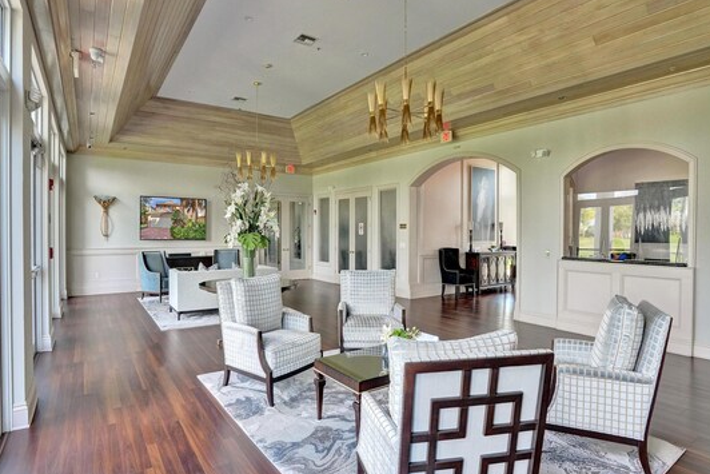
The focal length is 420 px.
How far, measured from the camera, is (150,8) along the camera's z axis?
3.47 m

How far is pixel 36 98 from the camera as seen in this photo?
3.19 metres

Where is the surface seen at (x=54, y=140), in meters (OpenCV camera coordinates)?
(-4.55, -1.45, 6.15)

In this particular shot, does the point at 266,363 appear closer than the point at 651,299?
Yes

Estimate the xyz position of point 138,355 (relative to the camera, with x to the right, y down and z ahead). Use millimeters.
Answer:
(-2498, 1366, 4726)

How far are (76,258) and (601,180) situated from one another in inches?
437

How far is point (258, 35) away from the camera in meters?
5.07

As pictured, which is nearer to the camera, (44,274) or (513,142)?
(44,274)

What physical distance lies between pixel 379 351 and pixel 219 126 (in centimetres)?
705

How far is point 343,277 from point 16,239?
304 centimetres

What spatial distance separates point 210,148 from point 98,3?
6.36m

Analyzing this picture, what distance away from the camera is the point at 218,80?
21.8 feet

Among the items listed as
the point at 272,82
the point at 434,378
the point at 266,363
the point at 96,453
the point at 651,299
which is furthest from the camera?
the point at 272,82

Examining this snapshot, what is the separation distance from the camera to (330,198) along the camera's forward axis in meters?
11.4

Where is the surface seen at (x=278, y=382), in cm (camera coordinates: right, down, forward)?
(-72, 136, 388)

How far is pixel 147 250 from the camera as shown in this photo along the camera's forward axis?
31.7 feet

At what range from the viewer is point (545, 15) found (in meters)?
4.40

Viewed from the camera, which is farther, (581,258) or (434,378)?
(581,258)

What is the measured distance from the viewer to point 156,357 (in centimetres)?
469

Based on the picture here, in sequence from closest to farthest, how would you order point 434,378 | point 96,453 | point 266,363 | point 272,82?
1. point 434,378
2. point 96,453
3. point 266,363
4. point 272,82

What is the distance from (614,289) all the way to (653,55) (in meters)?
2.88

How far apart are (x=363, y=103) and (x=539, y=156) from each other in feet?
9.96

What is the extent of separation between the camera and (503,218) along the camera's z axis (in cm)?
1084
